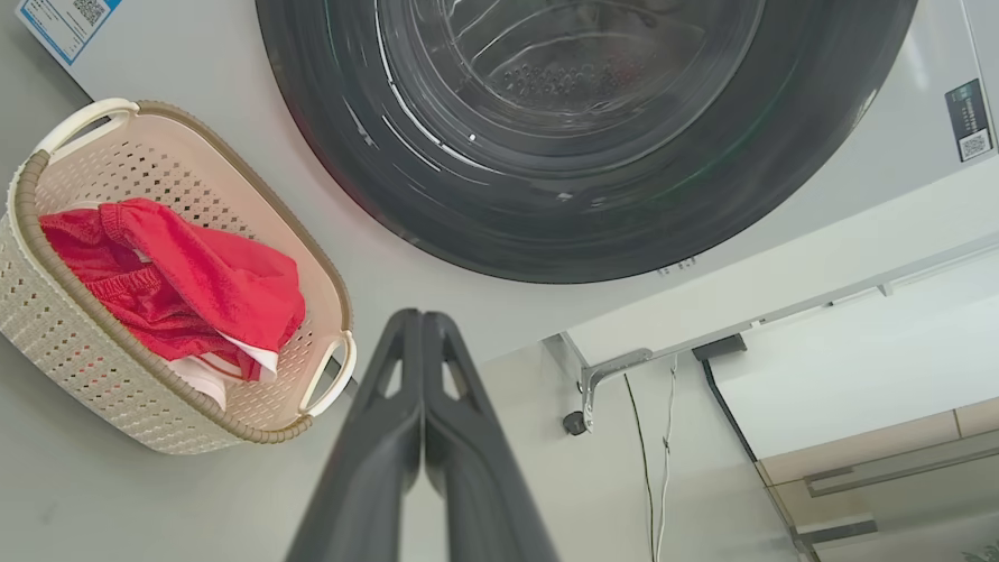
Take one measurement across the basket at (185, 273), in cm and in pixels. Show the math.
Physical size ≈ 23.6 cm
Edge pixels: (67, 392), (268, 191)
Size in the image = sqrt((268 - 67)^2 + (392 - 191)^2) = 284 px
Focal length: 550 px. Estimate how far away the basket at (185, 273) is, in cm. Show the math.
Distance from the camera = focal length * physical size / size in the image = 550 * 23.6 / 284 = 45.7 cm
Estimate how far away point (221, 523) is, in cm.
48.0
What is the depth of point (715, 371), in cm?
312.1
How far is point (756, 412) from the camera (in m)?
3.17
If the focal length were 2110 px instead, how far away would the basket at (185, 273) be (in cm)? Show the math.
Distance from the camera = focal length * physical size / size in the image = 2110 * 23.6 / 284 = 175.3 cm
